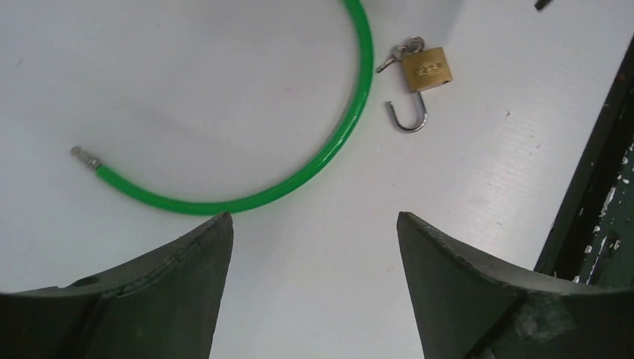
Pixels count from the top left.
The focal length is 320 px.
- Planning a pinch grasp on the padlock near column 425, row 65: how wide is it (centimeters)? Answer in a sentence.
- The padlock near column 425, row 65 has a width of 3.7 cm.
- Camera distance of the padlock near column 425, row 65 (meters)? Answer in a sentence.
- Relative to the camera, the padlock near column 425, row 65 sits at a depth of 0.277 m.
